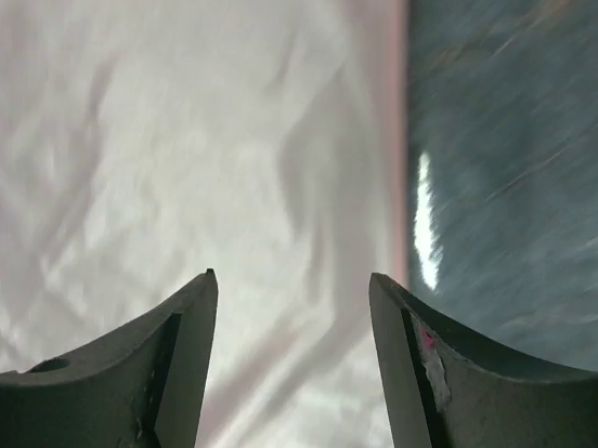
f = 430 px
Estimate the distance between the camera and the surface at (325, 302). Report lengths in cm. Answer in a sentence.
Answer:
I'd say 22.0 centimetres.
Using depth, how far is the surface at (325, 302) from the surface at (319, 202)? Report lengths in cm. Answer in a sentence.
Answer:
My estimate is 5.3 centimetres.
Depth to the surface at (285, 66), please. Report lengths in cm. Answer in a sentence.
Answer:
I'd estimate 19.2 centimetres.
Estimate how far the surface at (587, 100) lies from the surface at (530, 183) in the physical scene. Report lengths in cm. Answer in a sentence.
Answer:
They're about 4.0 centimetres apart.
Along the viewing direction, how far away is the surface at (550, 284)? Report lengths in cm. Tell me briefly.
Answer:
About 20.0 centimetres.
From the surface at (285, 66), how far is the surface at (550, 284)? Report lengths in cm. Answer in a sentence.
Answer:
It comes to 16.1 centimetres.
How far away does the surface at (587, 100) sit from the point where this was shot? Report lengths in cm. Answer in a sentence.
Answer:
It's about 17.7 centimetres away.
